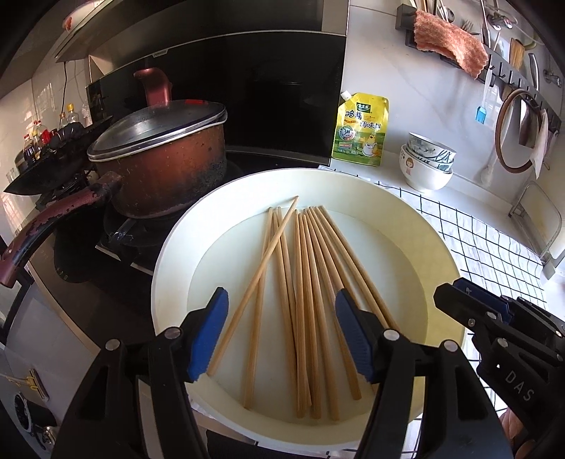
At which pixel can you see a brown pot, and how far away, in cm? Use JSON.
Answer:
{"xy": [166, 177], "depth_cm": 19.5}

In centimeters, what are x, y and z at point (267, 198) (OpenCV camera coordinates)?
(-1.9, -5.0, 28.0)

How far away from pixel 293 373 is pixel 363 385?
0.205ft

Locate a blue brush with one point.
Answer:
[482, 113]

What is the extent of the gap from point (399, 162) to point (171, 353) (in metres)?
0.511

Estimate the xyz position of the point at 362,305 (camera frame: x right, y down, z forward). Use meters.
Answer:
(0.081, 0.070, 0.201)

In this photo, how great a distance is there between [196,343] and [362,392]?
15.3 centimetres

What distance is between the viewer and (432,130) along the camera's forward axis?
0.393 meters

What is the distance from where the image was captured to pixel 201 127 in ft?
0.615

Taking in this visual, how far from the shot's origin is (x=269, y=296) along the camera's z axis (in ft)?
0.674

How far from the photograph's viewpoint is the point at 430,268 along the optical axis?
20.7 centimetres

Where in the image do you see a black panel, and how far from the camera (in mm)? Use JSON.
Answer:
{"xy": [268, 92], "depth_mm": 383}

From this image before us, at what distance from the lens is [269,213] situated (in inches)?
11.18

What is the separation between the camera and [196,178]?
222 mm

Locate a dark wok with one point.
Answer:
(53,170)

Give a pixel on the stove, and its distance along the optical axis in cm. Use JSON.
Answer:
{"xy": [117, 247], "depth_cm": 20.5}

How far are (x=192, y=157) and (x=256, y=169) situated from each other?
0.779 feet

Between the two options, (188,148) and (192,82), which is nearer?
(188,148)

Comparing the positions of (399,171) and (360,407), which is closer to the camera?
(360,407)

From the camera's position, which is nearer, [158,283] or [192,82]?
[158,283]

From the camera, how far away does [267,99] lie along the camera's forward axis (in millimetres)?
395

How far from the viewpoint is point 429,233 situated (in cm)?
20.8

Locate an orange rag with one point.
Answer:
[448,42]
